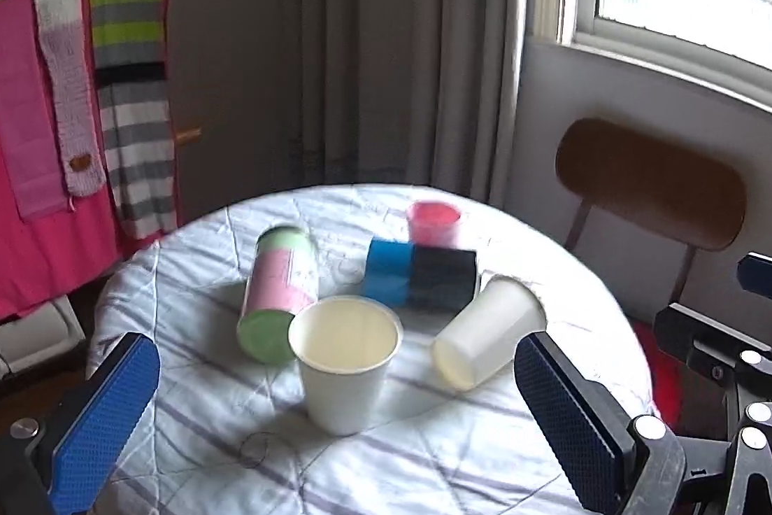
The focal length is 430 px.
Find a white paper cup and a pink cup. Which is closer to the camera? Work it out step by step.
White paper cup: at (484, 333), depth ≈ 30.2 cm
Pink cup: at (434, 222), depth ≈ 46.7 cm
Comparison: 30.2 < 46.7
Closer: white paper cup
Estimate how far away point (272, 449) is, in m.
0.275
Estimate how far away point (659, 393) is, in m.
0.555
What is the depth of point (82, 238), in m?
1.009
